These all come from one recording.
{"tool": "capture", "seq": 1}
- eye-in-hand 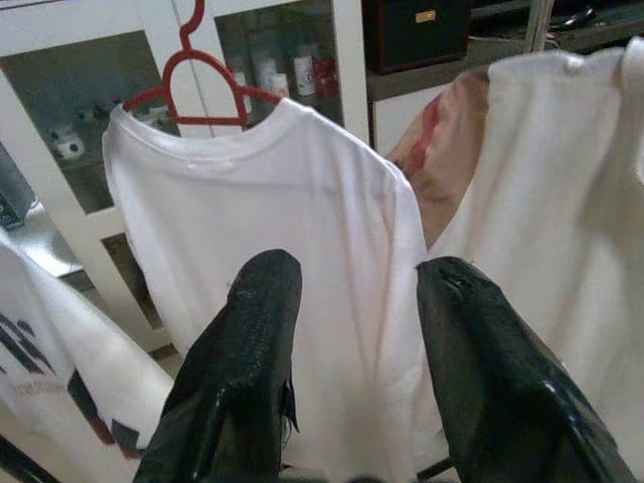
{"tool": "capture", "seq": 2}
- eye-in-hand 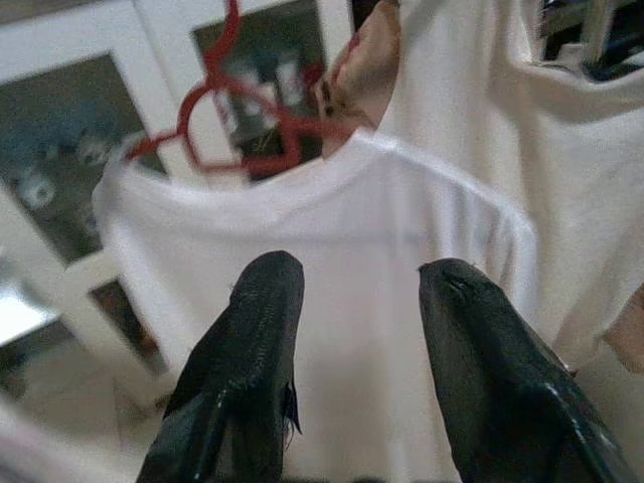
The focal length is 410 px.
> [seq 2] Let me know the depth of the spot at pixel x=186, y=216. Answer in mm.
Roughly 312 mm.
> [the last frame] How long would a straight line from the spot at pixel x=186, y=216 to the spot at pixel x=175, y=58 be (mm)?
Just about 439 mm.
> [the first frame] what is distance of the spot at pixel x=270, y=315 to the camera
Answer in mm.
That's 72 mm.
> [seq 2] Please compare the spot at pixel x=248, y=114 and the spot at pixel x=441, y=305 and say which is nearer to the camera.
That's the spot at pixel x=441, y=305.
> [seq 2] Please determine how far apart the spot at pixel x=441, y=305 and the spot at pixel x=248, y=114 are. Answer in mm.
Roughly 777 mm.
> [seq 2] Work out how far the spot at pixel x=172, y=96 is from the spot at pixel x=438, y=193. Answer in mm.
About 559 mm.
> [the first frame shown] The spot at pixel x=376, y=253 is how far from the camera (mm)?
The depth is 344 mm.
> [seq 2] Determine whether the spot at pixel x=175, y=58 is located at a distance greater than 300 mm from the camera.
yes
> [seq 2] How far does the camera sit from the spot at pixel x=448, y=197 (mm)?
246 mm or so.
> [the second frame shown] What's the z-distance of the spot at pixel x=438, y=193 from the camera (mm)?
247 mm, roughly.
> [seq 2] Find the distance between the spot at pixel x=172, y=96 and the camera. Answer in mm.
The camera is 661 mm from the spot at pixel x=172, y=96.
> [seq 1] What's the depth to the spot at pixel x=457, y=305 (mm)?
The spot at pixel x=457, y=305 sits about 77 mm away.
